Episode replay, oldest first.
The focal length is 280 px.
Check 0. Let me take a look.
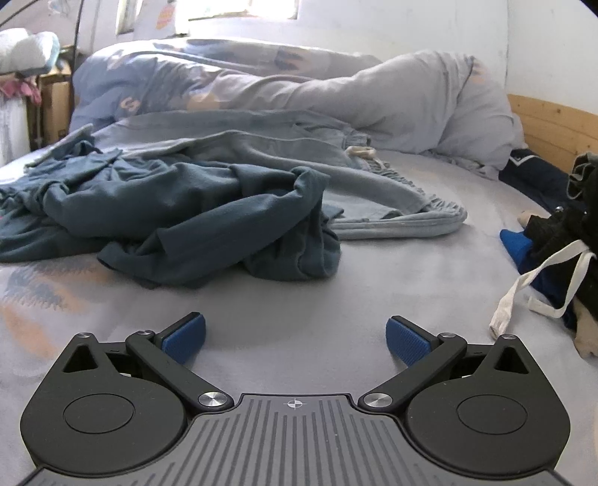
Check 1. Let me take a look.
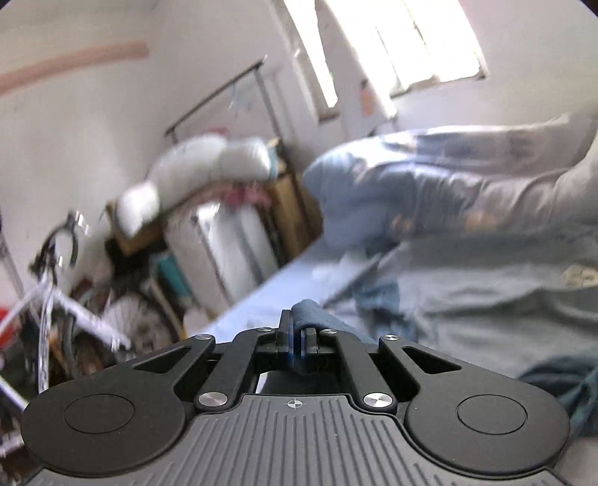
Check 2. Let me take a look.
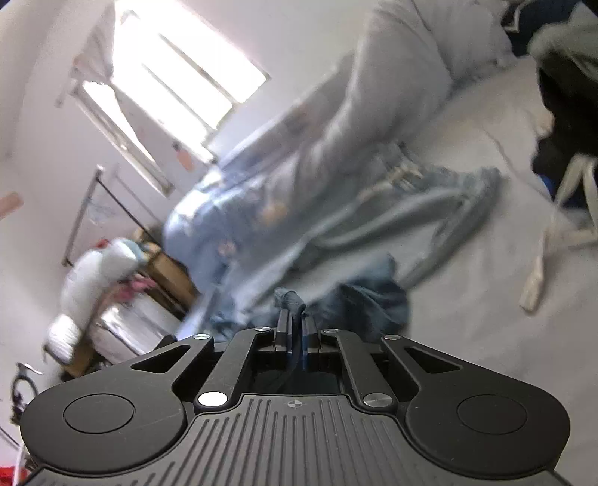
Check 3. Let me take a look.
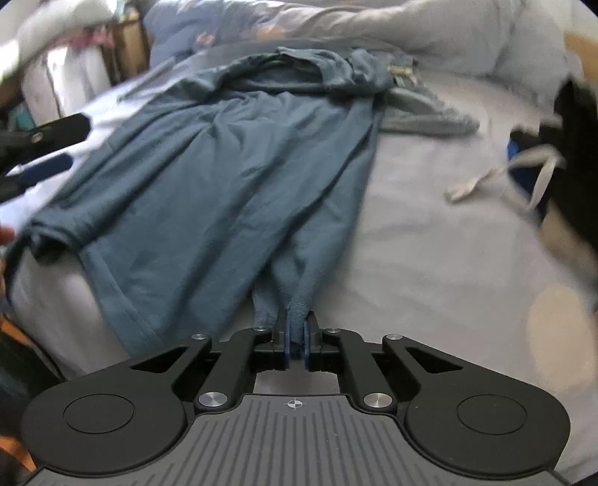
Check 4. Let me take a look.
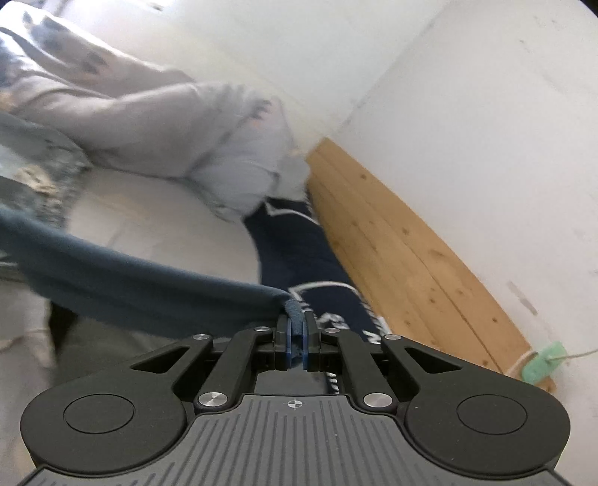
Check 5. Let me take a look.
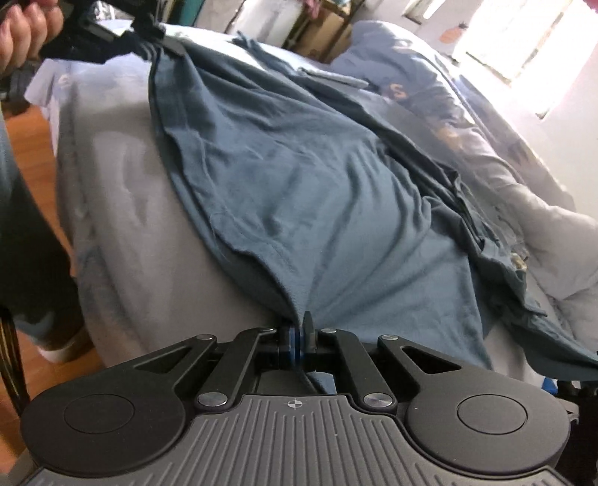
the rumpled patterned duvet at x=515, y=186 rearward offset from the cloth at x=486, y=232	0.188 meters
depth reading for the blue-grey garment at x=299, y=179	0.238 meters
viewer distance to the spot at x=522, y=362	0.282 meters
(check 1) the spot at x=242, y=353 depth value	0.080 meters
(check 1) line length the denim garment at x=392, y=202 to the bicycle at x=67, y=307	1.279 meters
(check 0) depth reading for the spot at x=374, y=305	0.168 meters
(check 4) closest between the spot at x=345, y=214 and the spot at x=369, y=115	the spot at x=345, y=214
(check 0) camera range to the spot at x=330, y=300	0.168 meters
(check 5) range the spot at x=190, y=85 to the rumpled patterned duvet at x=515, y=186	0.777 meters
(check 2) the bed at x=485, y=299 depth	0.211 meters
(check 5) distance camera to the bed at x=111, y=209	0.149 meters
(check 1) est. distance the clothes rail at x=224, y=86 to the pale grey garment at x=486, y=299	1.591 meters
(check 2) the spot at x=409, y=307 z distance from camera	0.275 meters
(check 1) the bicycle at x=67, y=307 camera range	0.866 meters
